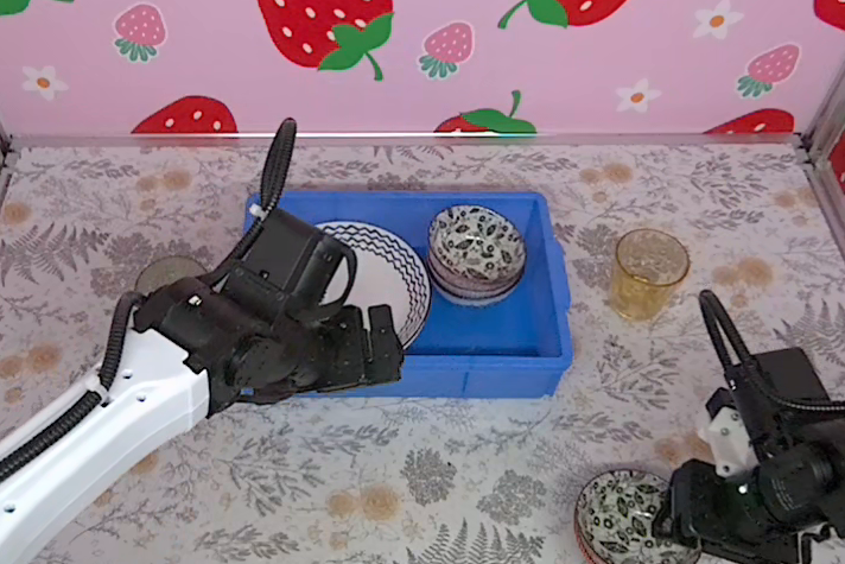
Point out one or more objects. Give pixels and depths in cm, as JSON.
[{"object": "black leaf pattern pink bowl", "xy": [477, 254], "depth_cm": 105.3}, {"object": "amber glass cup", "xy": [650, 253], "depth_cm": 100.1}]
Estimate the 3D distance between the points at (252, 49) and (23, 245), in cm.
39.4
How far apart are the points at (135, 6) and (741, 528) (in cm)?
89.6
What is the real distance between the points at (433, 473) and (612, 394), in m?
0.230
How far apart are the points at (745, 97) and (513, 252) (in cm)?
47.3
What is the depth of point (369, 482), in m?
0.921
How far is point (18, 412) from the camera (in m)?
0.975
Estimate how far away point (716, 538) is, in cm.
71.2
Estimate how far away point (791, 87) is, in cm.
121.0
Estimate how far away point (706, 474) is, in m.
0.739
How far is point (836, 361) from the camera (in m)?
1.018
